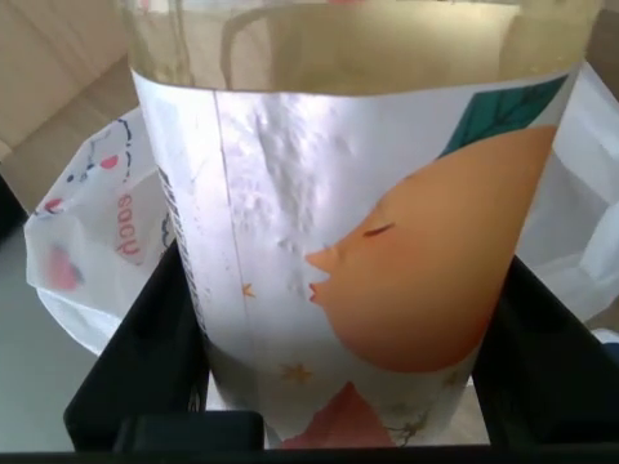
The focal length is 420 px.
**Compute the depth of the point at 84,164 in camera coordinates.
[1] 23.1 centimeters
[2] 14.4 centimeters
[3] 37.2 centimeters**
[1] 23.1 centimeters

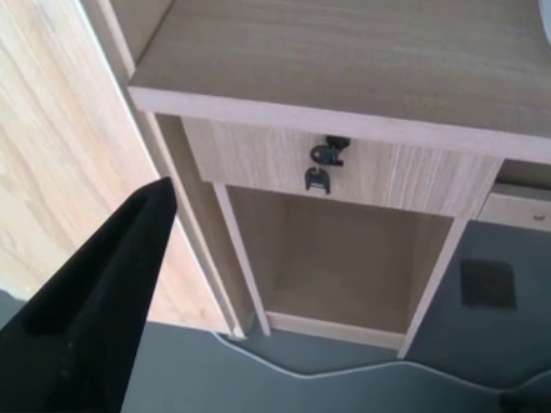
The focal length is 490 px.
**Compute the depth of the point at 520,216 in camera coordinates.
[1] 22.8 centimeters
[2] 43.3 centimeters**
[2] 43.3 centimeters

